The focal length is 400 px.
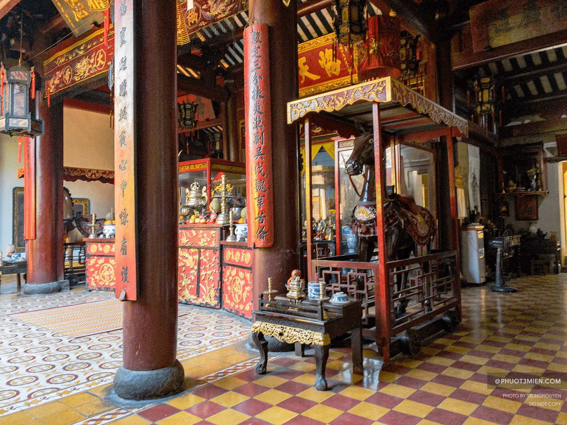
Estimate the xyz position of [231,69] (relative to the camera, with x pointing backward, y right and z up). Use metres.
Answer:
(-8.94, -1.16, 3.18)

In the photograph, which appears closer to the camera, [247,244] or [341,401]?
[341,401]

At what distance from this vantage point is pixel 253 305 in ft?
12.3

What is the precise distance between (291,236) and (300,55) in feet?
18.0

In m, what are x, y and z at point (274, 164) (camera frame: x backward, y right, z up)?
(-3.54, -0.08, 0.42)

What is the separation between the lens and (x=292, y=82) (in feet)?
12.1

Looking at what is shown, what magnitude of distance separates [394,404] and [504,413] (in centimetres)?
57

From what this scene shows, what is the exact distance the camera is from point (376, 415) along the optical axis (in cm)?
220

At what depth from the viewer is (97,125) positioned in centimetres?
1143

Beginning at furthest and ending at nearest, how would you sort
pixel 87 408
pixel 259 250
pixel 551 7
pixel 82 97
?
pixel 82 97
pixel 551 7
pixel 259 250
pixel 87 408

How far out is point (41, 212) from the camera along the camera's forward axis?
698cm

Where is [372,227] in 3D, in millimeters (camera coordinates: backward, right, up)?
(-3615, 804, -139)

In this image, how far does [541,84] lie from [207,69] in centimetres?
741

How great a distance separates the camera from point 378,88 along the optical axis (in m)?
2.91

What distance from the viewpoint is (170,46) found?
270 centimetres

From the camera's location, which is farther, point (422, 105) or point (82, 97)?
point (82, 97)

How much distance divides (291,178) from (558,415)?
8.04ft

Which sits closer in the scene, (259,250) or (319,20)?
(259,250)

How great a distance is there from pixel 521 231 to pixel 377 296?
7585 mm

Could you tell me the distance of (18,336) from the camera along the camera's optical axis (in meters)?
4.08

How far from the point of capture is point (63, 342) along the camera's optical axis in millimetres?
3865

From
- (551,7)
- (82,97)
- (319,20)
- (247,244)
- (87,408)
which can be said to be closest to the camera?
(87,408)

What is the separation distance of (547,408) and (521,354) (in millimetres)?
1053
